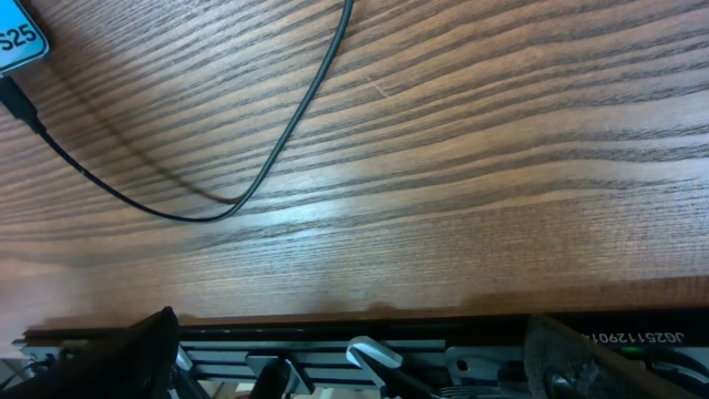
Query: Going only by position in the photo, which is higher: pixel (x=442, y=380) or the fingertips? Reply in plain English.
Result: The fingertips are higher in the photo.
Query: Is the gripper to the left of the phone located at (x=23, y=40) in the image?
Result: nope
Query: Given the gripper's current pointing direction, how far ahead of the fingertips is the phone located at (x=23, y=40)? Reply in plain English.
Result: In the gripper's forward direction, the gap from the tips to the phone located at (x=23, y=40) measures 152 mm.
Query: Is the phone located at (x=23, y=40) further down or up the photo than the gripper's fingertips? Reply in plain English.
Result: The phone located at (x=23, y=40) is further up in the photo.
